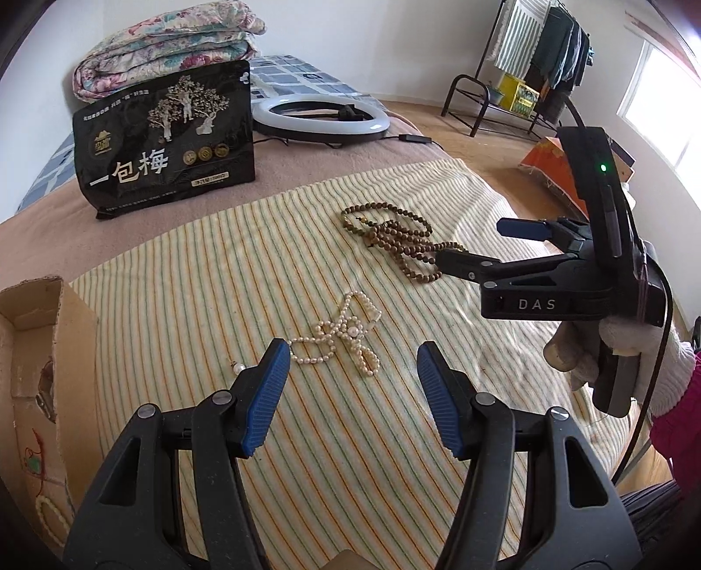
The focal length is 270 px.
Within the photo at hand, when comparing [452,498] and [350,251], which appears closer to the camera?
[452,498]

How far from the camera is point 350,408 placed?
6.85 inches

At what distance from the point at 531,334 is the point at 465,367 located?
0.10 meters

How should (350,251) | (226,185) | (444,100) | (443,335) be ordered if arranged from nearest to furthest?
(443,335) < (350,251) < (226,185) < (444,100)

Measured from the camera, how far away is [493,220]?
1.096ft

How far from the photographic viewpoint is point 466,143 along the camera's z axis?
1373mm

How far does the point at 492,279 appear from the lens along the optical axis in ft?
0.48

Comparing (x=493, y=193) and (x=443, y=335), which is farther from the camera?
(x=493, y=193)

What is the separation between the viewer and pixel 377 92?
1.53 meters

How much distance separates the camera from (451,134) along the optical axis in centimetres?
140.3

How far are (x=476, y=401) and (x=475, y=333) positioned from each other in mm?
175

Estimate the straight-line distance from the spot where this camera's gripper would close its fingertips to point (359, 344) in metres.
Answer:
0.07

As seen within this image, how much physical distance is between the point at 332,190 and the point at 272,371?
25.7 centimetres

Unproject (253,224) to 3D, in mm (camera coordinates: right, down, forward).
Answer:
(-99, -53, 258)

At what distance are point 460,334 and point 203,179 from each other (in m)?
0.32

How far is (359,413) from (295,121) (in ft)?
1.25

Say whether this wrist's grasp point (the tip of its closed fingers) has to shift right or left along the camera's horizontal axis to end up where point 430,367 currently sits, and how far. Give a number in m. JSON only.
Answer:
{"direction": "right", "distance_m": 0.031}

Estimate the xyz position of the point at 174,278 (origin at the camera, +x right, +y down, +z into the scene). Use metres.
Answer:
(-0.160, 0.002, 0.206)

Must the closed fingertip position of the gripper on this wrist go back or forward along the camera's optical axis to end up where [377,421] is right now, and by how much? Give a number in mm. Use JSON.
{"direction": "forward", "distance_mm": 41}

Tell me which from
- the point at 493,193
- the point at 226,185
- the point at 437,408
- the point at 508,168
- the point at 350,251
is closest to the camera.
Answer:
the point at 437,408

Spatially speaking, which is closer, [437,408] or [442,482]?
[437,408]

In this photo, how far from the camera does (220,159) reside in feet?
0.86

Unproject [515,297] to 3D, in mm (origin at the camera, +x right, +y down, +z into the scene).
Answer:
(85, 11, 122)

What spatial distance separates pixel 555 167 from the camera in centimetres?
110.5

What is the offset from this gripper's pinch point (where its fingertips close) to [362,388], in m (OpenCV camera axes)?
(0.009, 0.046, 0.054)

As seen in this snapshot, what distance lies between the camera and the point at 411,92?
62.94 inches

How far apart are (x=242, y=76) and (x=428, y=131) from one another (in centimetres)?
141.6
